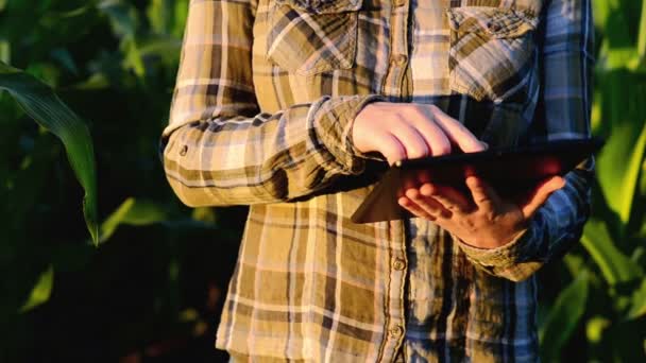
From the viewpoint of this photo, the tablet computer is 5.6ft away.
In this image, the depth of the shirt pocket at (492, 52) is roughly 6.6ft.
Looking through the camera, the point at (447, 93) is about 6.5ft away.
The point at (393, 300) sits 6.5ft from the camera.
The camera depth at the point at (449, 88) is 6.5ft.
The vector from the shirt pocket at (492, 52) to the tablet computer at (480, 163) has a length of 1.1ft.
From where the picture was taken, the point at (581, 147) is about 5.7ft away.
